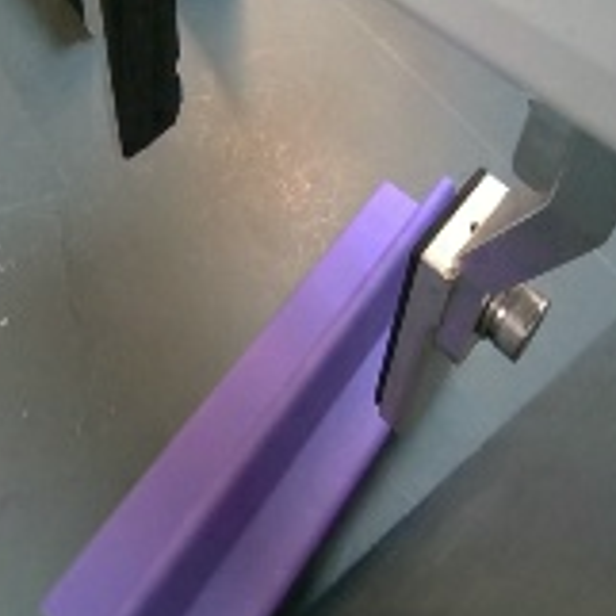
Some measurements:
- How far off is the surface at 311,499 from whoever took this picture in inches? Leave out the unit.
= 6.0
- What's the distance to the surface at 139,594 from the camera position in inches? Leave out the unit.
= 4.9
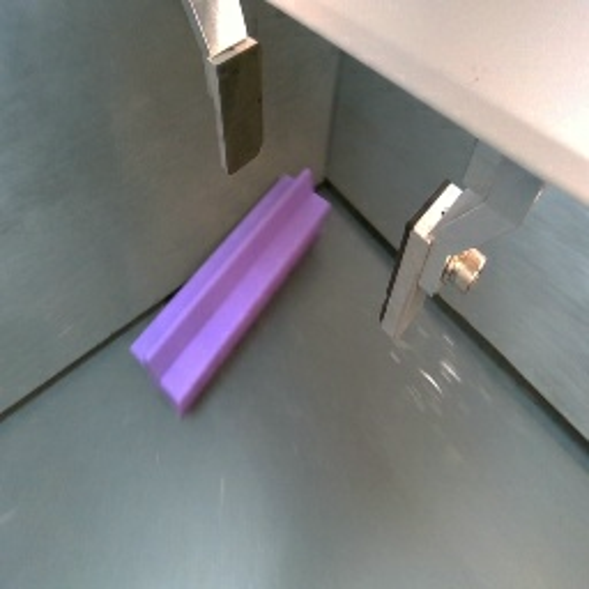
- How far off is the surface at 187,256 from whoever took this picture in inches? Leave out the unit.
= 10.1
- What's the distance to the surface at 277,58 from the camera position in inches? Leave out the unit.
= 10.8
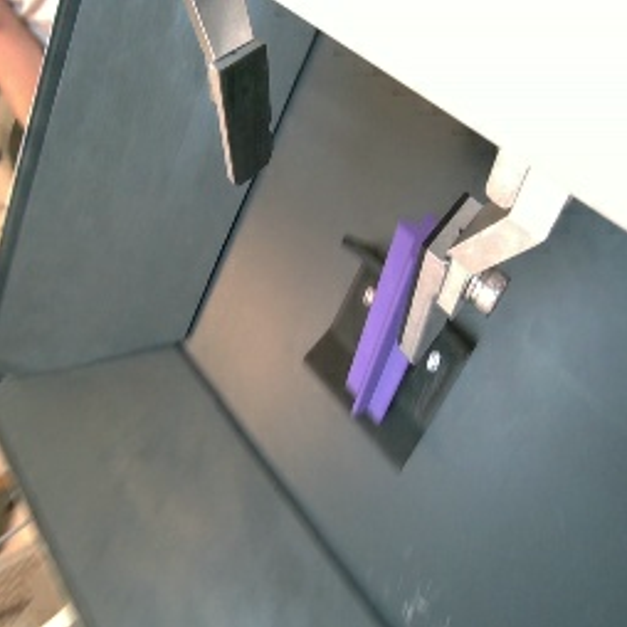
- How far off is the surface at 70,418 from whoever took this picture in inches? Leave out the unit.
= 17.8
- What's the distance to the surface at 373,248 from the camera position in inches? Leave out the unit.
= 15.0
